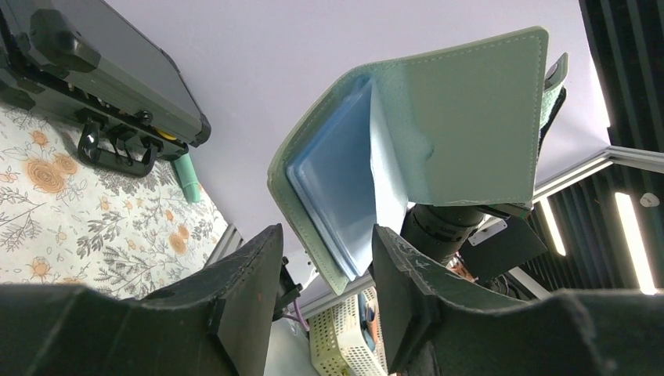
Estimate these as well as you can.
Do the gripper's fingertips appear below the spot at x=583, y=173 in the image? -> Yes.
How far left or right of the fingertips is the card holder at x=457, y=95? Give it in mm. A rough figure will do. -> I'd say 63 mm right.
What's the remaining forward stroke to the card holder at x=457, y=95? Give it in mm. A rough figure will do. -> Still 59 mm.
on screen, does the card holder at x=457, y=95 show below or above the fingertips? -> In the camera image, the card holder at x=457, y=95 is above the fingertips.
